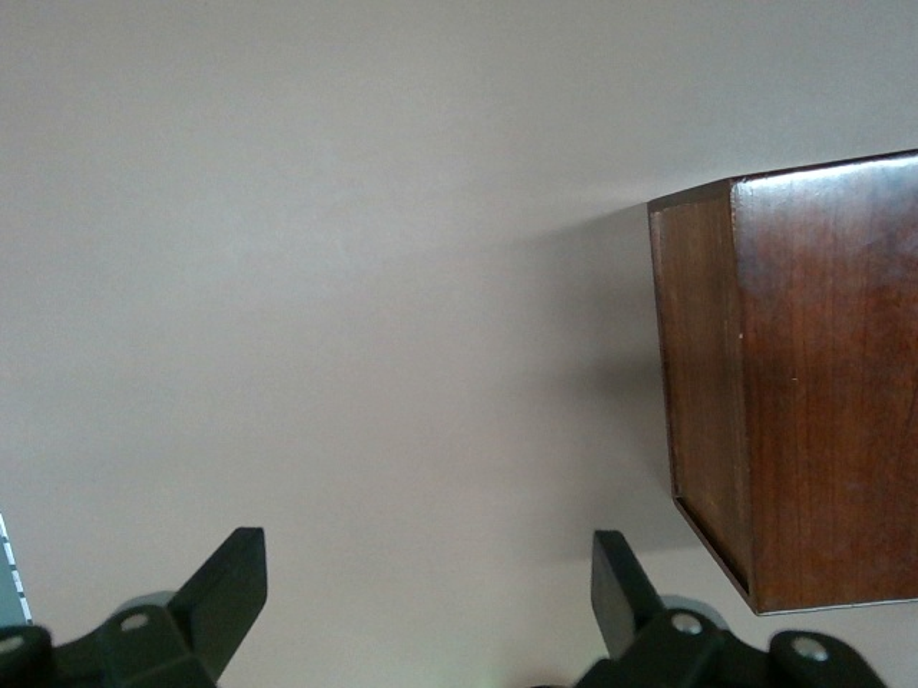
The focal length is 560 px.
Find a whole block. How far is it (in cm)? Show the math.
Position in the image: (785, 271)
Endpoints: (782, 171), (820, 607)
Size in the image = √((820 - 782)² + (607 - 171)²) = 438 px
Physical size ≈ 34.0 cm
Depth = focal length × physical size / size in the image = 560 × 34.0 / 438 = 43.5 cm
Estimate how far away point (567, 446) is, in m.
0.647
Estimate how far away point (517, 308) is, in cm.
62.2
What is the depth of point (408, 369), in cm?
64.0
